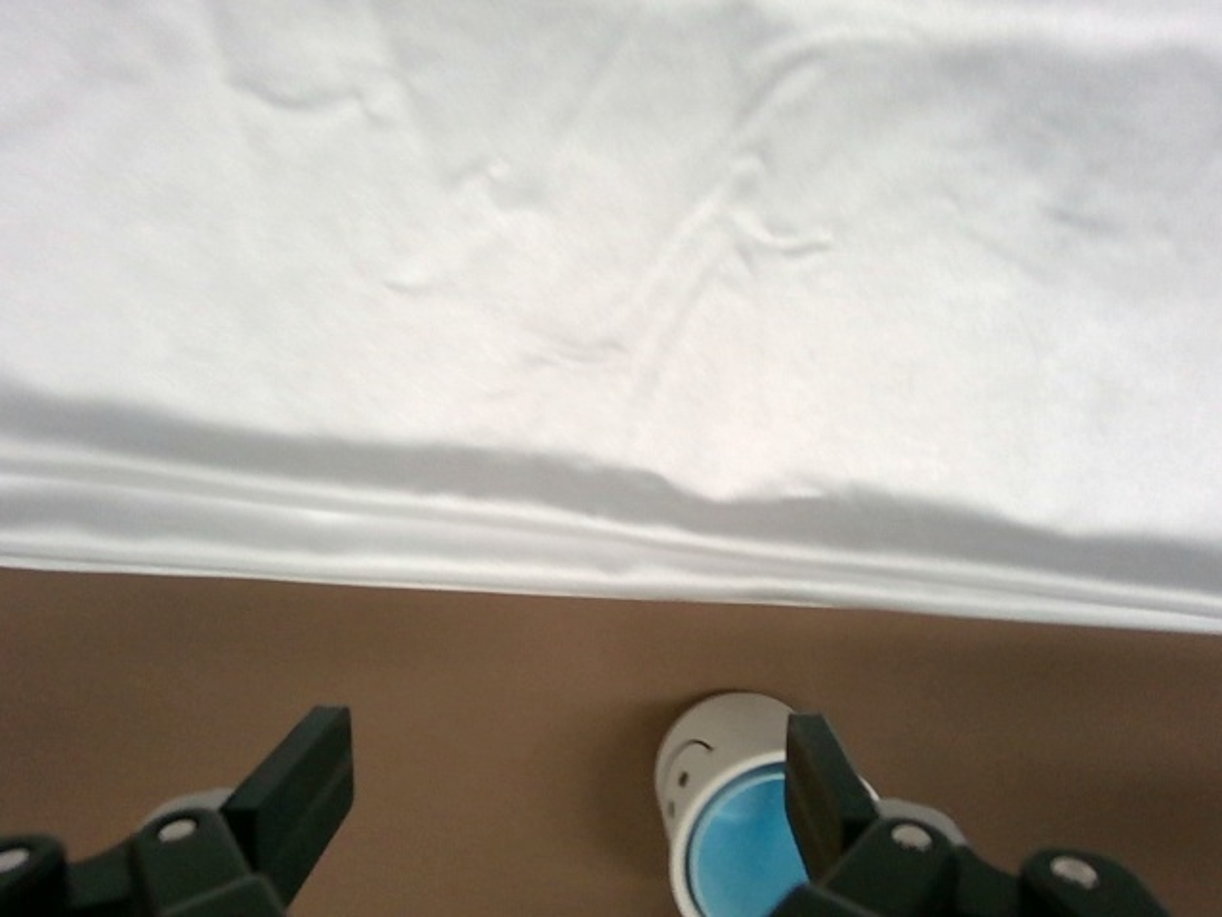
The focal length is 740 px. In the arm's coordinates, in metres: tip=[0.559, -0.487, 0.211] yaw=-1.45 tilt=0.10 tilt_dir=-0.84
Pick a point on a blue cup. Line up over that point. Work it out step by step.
Blue cup: pixel (751, 864)
Spot straight below the gripper: (563, 580)
Offset right in the picture ≈ 0.073 m
Offset up in the picture ≈ -0.105 m
Picture right, in the arm's axes = (cos(yaw), sin(yaw)) = (cos(-1.45), sin(-1.45)) = (0.121, -0.993)
Picture up, in the arm's axes = (-sin(yaw), cos(yaw)) = (0.993, 0.121)
Move = offset right × picture right + offset up × picture up = 0.073 × (0.121, -0.993) + (-0.105) × (0.993, 0.121) = (-0.095, -0.085) m
Goal = tip + move = (0.559, -0.487) + (-0.095, -0.085) = (0.464, -0.572) m
Length of the move = √((-0.095)² + (-0.085)²) = 0.127 m
Lined up before moving (within 0.02 m)? 0.127 ≥ 0.02, so no
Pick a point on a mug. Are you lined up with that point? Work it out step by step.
Mug: pixel (711, 751)
Spot straight below the gripper: (563, 580)
Offset right in the picture ≈ 0.064 m
Offset up in the picture ≈ -0.072 m
Picture right, in the arm's axes = (cos(yaw), sin(yaw)) = (cos(-1.45), sin(-1.45)) = (0.121, -0.993)
Picture up, in the arm's axes = (-sin(yaw), cos(yaw)) = (0.993, 0.121)
Move = offset right × picture right + offset up × picture up = 0.064 × (0.121, -0.993) + (-0.072) × (0.993, 0.121) = (-0.064, -0.072) m
Goal = tip + move = (0.559, -0.487) + (-0.064, -0.072) = (0.495, -0.559) m
Length of the move = √((-0.064)² + (-0.072)²) = 0.096 m
Lined up (within 0.02 m)? 0.096 ≥ 0.02, so no
